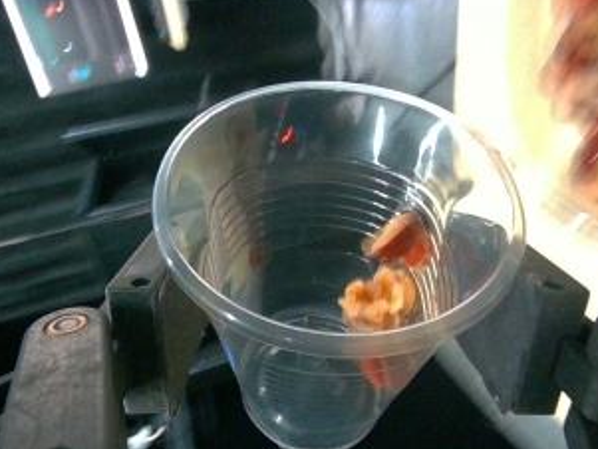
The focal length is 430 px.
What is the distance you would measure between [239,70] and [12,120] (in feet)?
3.118

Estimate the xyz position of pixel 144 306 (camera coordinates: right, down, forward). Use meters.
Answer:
(-0.027, 0.014, 0.073)

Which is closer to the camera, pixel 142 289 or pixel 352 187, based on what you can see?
pixel 142 289

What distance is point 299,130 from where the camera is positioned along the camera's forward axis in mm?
115

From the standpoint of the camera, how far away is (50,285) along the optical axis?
201.5 centimetres

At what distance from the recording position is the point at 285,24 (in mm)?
1910

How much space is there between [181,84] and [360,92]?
6.277ft

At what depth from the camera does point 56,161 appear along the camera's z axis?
1811 millimetres

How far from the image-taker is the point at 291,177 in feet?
0.417

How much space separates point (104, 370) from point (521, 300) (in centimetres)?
7.0

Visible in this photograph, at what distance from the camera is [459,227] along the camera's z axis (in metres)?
0.096

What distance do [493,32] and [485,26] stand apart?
0.034ft

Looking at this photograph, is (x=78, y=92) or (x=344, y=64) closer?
(x=78, y=92)

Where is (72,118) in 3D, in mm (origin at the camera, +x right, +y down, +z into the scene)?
(-944, -442, 1764)

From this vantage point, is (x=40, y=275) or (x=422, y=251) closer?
(x=422, y=251)

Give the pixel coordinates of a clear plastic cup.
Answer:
(332, 279)

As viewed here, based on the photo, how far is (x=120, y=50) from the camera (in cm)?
143.0

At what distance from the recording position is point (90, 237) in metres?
1.270
